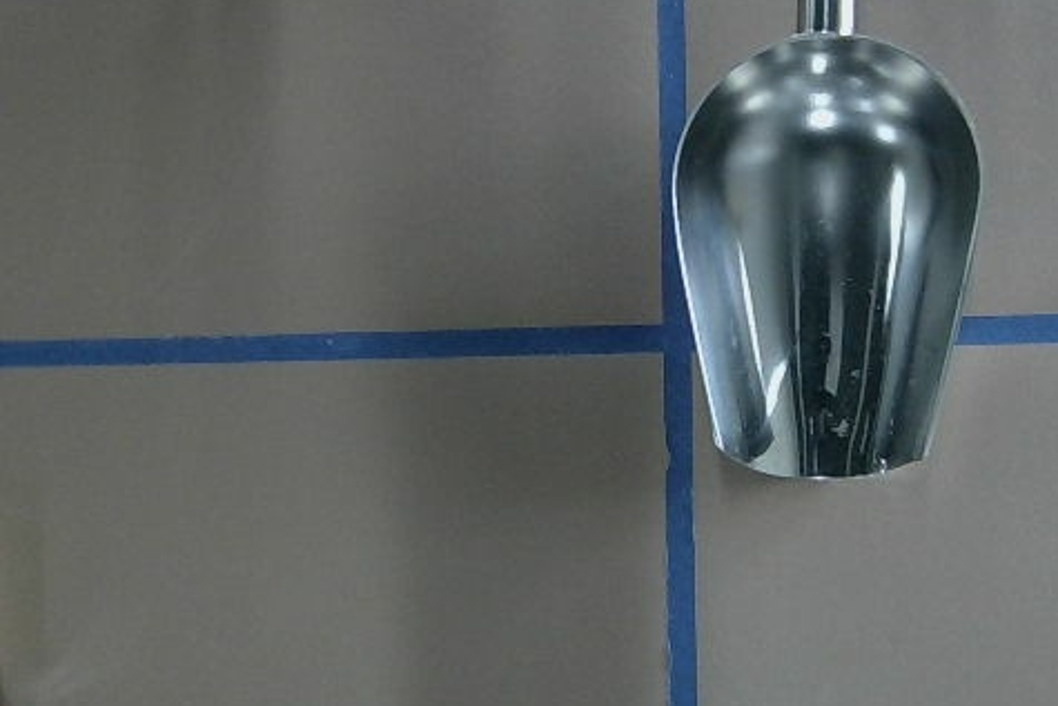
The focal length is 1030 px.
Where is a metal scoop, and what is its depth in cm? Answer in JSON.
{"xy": [829, 246], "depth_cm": 33.1}
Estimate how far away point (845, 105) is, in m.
0.323
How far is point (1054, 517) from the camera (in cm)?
35.0
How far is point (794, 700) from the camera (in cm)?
35.2
